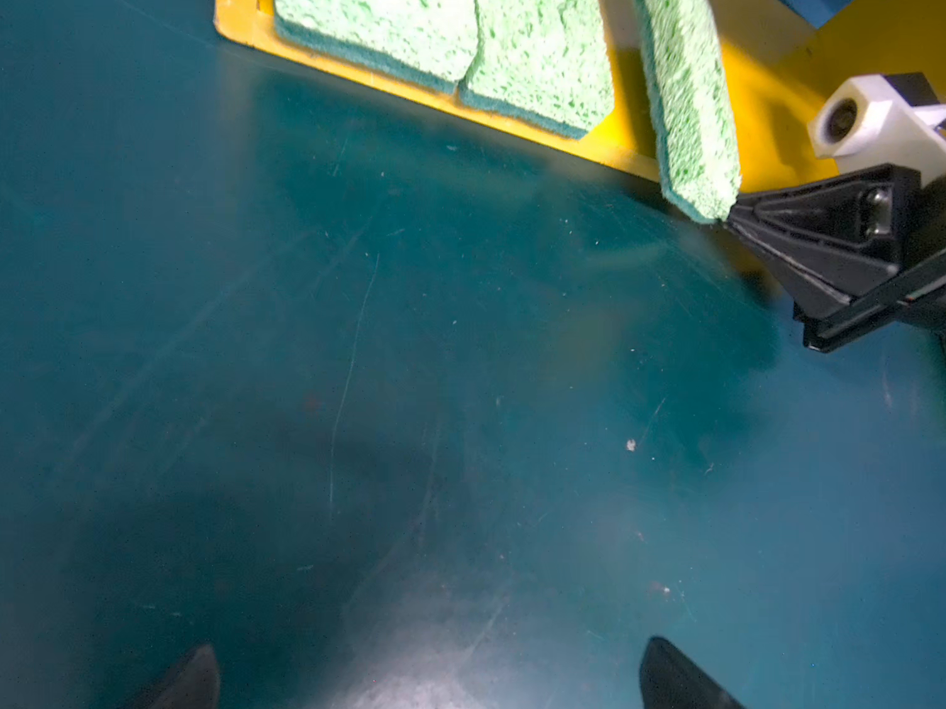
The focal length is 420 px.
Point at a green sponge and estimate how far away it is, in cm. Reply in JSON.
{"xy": [682, 50], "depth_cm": 20.7}
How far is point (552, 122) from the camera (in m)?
0.189
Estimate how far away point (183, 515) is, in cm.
11.6
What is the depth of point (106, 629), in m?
0.104
